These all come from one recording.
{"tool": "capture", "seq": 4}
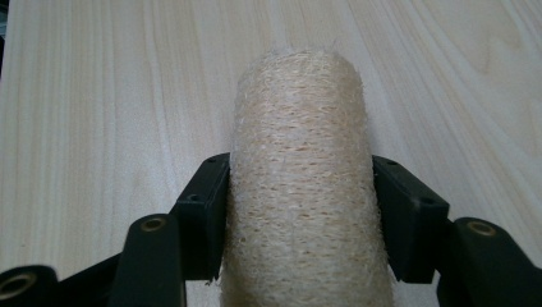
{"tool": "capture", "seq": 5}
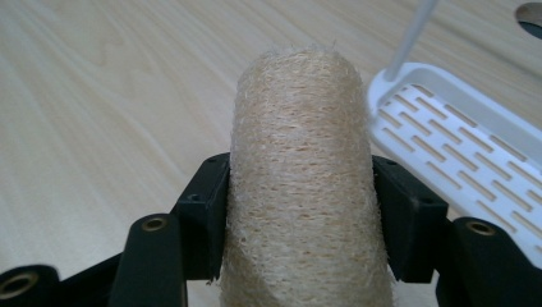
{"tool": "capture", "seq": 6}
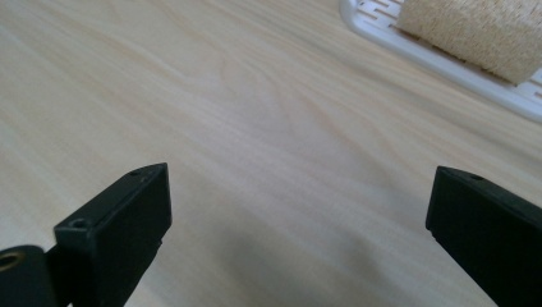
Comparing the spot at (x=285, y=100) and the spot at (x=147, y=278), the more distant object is the spot at (x=285, y=100).
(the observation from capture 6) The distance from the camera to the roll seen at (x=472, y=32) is 150 millimetres.
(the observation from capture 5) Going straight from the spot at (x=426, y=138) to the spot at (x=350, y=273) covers 136 millimetres.
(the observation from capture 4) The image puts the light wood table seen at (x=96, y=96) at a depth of 138 millimetres.
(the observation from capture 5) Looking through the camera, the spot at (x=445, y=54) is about 205 millimetres away.
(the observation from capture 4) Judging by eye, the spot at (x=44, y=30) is 154 millimetres from the camera.
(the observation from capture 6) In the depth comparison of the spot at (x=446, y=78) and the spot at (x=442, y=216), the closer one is the spot at (x=442, y=216).
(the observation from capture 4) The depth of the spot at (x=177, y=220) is 63 millimetres.
